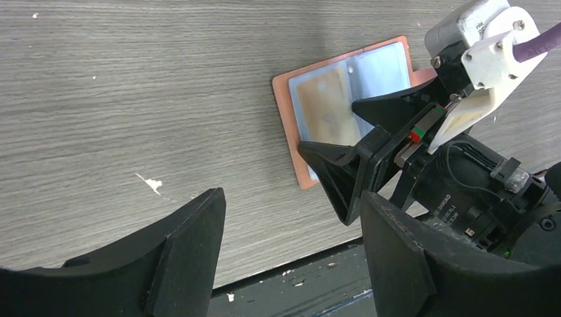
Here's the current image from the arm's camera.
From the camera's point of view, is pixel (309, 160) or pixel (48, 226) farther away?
Pixel (309, 160).
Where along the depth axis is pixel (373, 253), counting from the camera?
12.4cm.
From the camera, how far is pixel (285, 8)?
28.7cm.
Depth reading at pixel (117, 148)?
24.8cm.
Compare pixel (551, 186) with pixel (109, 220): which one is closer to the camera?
Pixel (551, 186).
